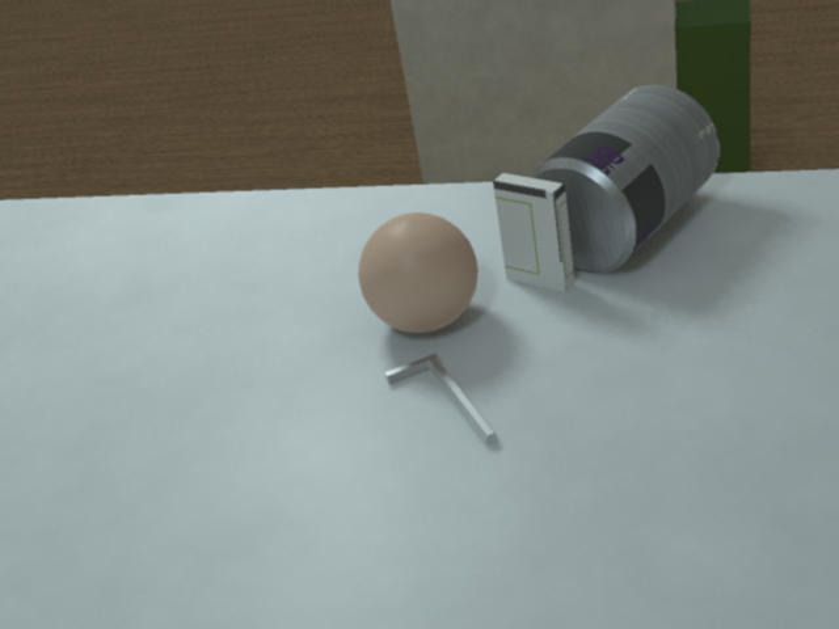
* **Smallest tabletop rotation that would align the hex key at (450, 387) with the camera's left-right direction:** 67°
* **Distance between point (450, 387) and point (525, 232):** 110 mm
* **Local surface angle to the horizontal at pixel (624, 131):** 14°
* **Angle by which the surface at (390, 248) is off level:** 35°
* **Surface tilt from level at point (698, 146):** 70°
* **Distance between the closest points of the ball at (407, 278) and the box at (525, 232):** 25 mm
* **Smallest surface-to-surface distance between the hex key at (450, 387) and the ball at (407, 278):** 15 mm
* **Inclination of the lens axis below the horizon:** 34°
